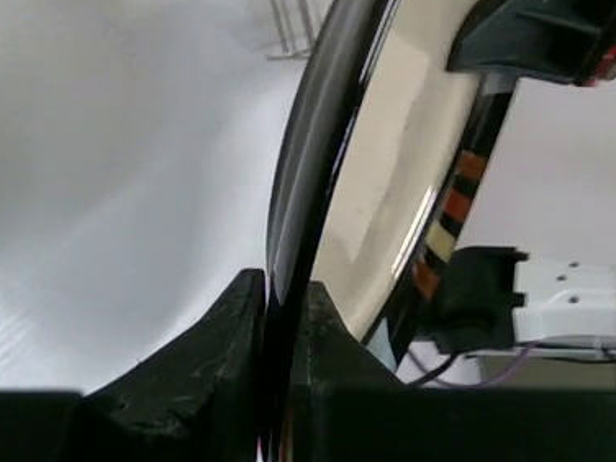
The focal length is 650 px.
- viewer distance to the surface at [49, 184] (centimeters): 31
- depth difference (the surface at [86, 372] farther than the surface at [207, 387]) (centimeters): 24
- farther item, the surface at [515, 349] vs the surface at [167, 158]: surface at [515, 349]
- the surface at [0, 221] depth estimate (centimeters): 29
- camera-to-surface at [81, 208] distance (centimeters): 33
